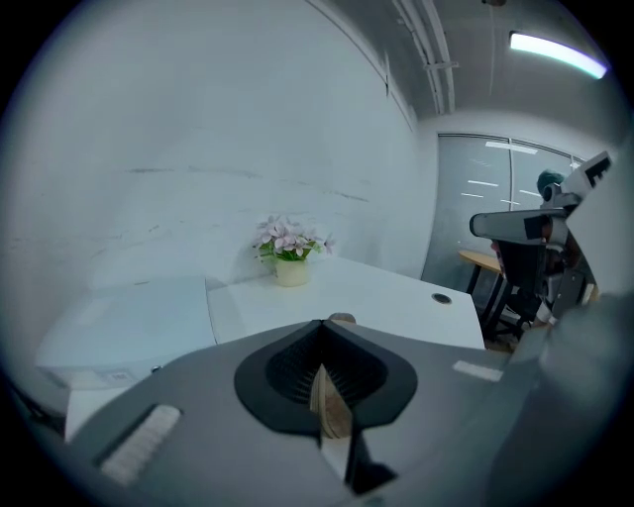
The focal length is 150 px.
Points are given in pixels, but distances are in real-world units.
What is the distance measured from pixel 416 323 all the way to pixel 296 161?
58.0cm

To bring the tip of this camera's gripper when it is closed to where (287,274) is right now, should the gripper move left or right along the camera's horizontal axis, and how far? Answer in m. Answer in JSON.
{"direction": "left", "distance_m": 0.094}

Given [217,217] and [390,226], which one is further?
[390,226]

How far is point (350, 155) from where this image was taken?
0.649 metres

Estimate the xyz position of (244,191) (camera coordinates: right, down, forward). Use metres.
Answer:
(-0.202, -0.163, 0.369)

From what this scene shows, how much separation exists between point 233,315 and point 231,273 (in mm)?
150

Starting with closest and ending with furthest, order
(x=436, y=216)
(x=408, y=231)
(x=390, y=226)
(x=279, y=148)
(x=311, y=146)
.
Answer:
1. (x=279, y=148)
2. (x=311, y=146)
3. (x=390, y=226)
4. (x=408, y=231)
5. (x=436, y=216)

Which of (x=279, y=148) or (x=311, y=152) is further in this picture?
(x=311, y=152)

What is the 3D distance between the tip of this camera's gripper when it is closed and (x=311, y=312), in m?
0.232

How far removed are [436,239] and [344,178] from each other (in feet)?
6.273

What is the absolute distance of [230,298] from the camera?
1.111ft

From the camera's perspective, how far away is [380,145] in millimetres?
844

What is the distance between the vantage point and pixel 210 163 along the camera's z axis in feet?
0.944

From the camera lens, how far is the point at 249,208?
39.2cm

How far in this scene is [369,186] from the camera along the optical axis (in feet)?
2.751

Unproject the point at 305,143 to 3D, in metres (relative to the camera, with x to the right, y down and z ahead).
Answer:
(-0.044, -0.383, 0.462)

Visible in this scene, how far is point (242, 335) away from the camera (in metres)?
0.238

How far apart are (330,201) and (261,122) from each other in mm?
393

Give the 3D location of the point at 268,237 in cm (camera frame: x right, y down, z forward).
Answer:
(-12.1, -3.4, 35.7)

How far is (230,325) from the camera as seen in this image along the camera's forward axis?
0.835ft

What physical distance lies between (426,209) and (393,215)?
1015mm

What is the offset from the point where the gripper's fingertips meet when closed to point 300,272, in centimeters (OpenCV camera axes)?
(-5.9, 1.0, 31.9)

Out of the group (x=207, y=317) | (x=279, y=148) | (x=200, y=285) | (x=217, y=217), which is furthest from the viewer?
(x=279, y=148)

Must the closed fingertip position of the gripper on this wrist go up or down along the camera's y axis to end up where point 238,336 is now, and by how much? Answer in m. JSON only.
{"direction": "down", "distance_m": 0.103}

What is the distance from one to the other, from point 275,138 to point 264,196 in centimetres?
18.8

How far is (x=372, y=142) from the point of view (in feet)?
2.522
